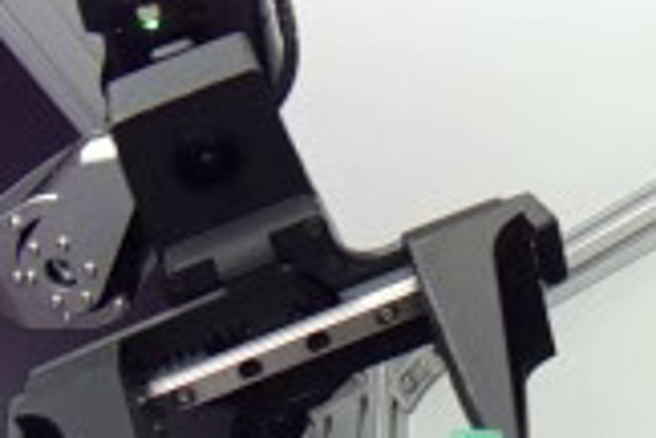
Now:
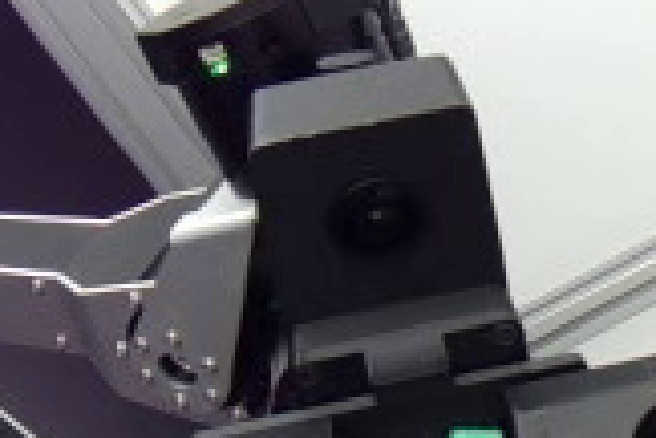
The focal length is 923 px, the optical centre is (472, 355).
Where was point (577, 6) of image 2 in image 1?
out of view
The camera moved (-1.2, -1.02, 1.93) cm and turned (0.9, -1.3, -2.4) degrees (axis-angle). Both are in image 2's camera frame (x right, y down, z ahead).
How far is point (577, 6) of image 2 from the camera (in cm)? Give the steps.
In image 1: out of view, so can't triangulate
Estimated depth ~ 68.1 cm
